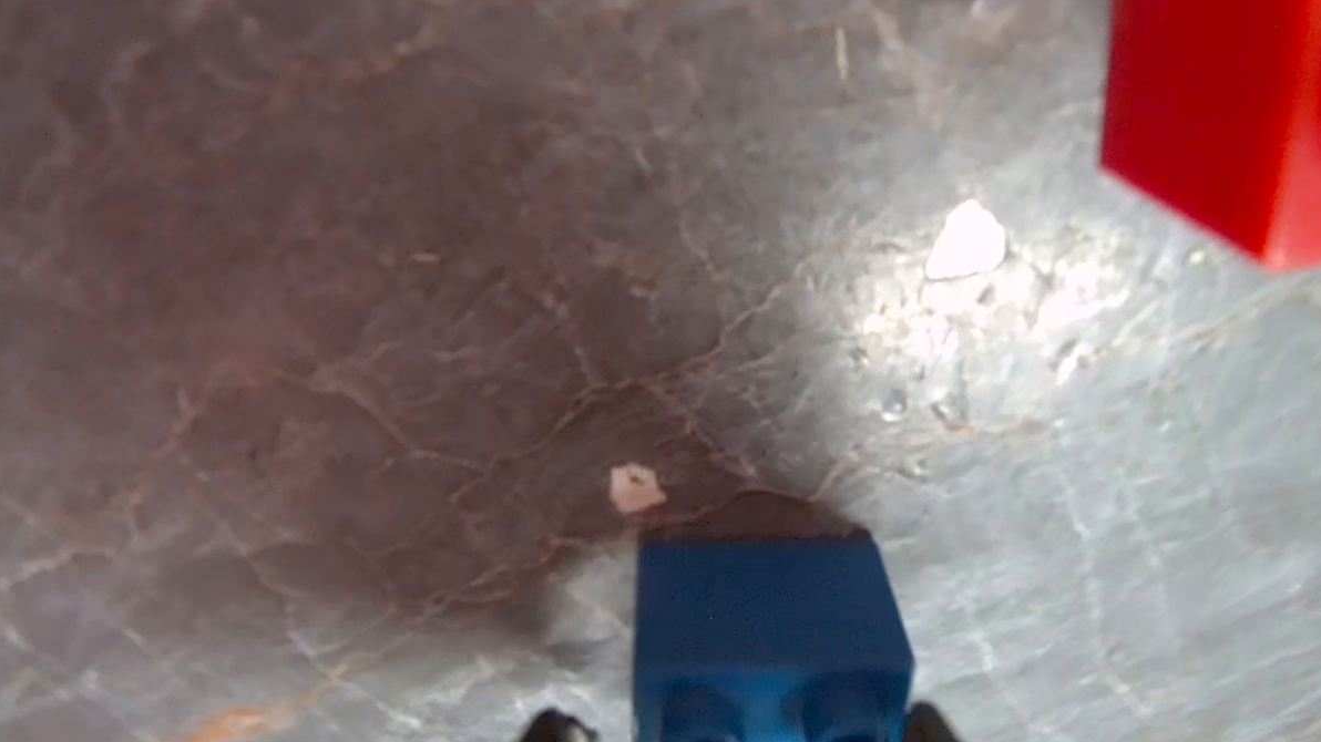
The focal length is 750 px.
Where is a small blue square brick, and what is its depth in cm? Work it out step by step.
Pixel: (768, 647)
Edge pixels: (634, 706), (906, 703)
Size in pixels = sqrt((906 - 634)^2 + (706 - 703)^2) = 272 px
Real size: about 3.1 cm
Depth = focal length * real size / size in pixels = 750 * 3.1 / 272 = 8.5 cm
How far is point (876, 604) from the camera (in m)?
0.09
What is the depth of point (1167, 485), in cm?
10.1
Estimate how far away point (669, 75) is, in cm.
7.3
